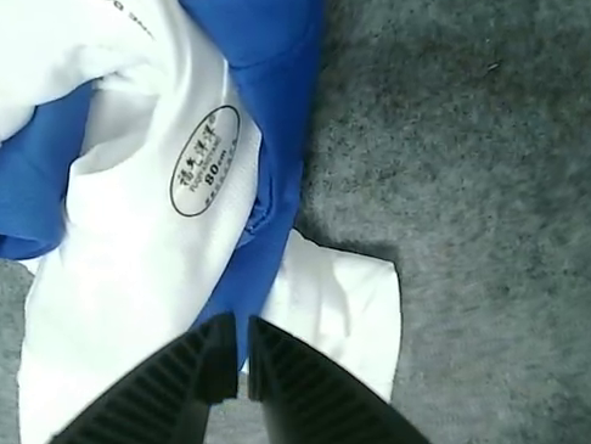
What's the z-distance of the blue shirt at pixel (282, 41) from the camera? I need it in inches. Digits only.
5.8

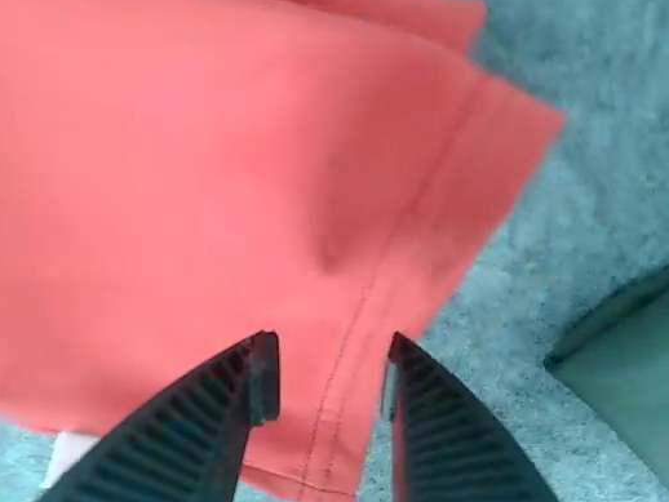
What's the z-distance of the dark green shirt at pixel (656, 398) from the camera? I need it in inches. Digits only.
7.2

